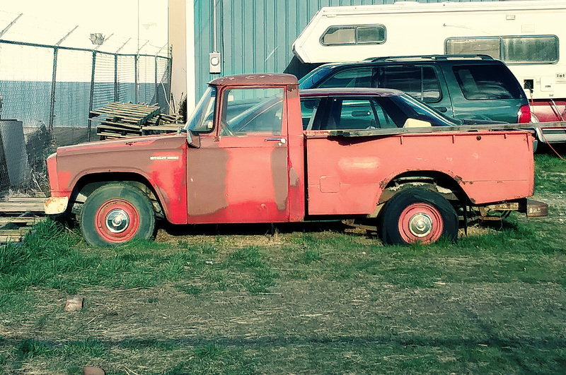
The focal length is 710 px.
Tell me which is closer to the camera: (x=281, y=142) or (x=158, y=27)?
(x=281, y=142)

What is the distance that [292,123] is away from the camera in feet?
23.3

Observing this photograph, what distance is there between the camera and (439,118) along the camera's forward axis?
7891 millimetres

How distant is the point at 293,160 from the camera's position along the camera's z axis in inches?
277

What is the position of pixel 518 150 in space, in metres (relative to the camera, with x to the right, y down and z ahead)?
(2.33, -0.36, 7.03)

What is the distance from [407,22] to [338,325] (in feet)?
34.5

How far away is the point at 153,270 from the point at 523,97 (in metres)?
7.39

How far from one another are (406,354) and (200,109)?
155 inches

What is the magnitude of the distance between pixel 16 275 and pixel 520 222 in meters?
5.66

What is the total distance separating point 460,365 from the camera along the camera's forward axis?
419cm

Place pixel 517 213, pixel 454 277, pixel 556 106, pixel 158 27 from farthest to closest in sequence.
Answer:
pixel 158 27
pixel 556 106
pixel 517 213
pixel 454 277

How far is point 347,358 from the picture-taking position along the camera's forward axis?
4.31 metres

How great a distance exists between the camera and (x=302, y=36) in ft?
47.3

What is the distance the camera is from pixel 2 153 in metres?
10.2

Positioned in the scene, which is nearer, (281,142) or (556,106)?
(281,142)

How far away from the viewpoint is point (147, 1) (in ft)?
146

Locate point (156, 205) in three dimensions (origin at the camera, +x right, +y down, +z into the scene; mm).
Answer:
(-1335, 194, 7523)

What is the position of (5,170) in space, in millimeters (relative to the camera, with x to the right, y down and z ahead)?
(-3975, -243, 10188)

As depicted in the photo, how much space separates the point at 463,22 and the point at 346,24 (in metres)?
2.36

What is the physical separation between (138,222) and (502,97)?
667 centimetres

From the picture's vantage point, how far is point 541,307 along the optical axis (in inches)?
209

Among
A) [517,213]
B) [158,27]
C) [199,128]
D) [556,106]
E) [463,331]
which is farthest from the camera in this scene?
[158,27]

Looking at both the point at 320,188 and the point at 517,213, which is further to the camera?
the point at 517,213
